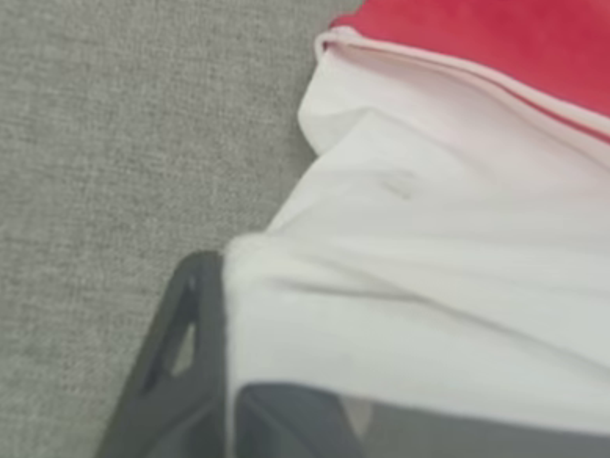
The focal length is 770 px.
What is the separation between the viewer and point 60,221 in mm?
148

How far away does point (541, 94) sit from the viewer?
187 mm

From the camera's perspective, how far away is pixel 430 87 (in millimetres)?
187

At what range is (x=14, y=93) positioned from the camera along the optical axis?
0.164 m

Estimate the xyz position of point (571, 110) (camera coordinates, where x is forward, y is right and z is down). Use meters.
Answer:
(0.186, 0.064, -0.029)

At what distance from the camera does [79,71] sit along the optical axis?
0.565 ft

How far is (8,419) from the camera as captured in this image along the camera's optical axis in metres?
0.125

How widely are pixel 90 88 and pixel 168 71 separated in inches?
0.77

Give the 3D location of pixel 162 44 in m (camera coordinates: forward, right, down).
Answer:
(0.184, -0.035, -0.045)

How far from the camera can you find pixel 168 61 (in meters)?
0.181

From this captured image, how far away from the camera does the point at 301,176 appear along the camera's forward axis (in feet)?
0.554

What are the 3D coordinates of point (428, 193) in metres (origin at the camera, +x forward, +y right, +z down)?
(0.163, 0.026, -0.008)

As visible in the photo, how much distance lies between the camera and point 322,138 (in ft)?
0.573
